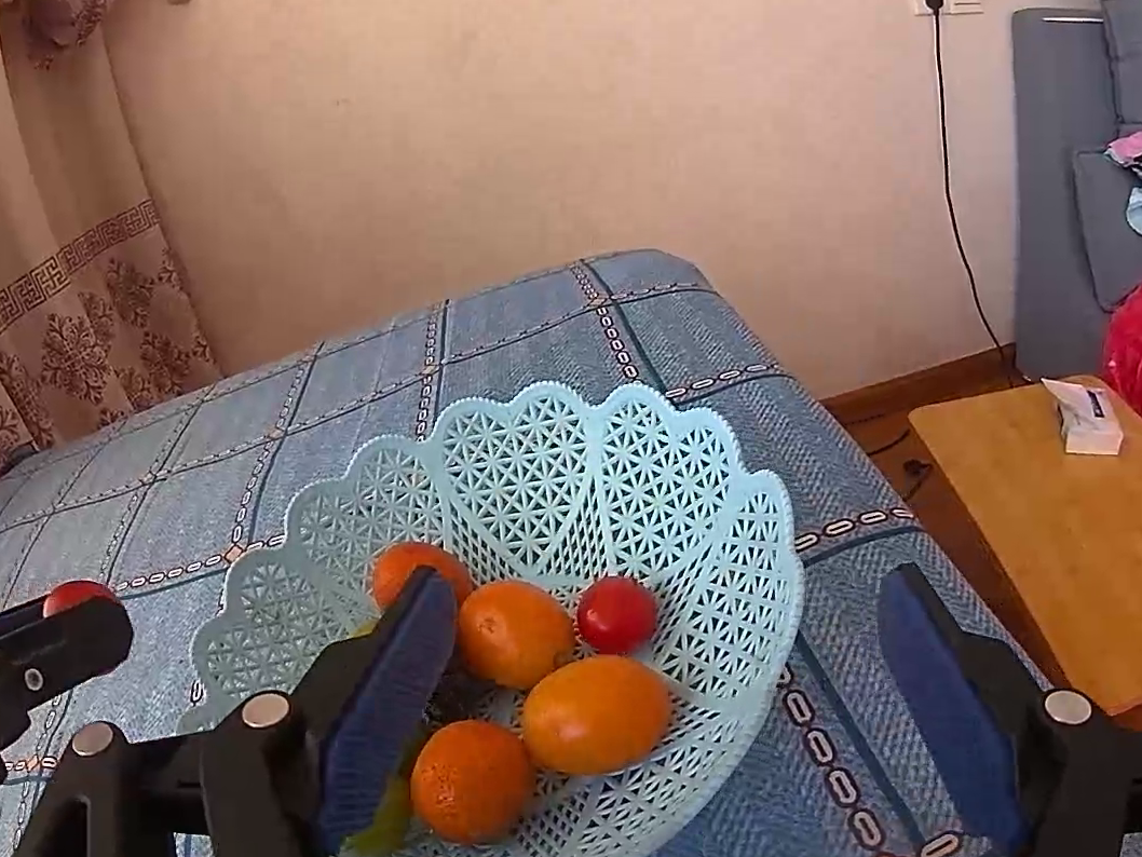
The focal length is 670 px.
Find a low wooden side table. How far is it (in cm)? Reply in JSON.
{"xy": [1101, 538], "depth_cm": 71.5}
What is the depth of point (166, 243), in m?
0.935
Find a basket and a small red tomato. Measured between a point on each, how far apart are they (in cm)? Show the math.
Basket: pixel (561, 451), depth ≈ 27.4 cm
Small red tomato: pixel (617, 613), depth ≈ 20.7 cm
Offset across the image ≈ 5.5 cm
Depth offset = 27.4 − 20.7 = 6.7 cm
Distance = √(offset across the image² + depth offset²) = √(5.5² + 6.7²) = 8.7 cm
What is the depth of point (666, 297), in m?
0.452
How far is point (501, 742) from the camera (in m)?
0.165
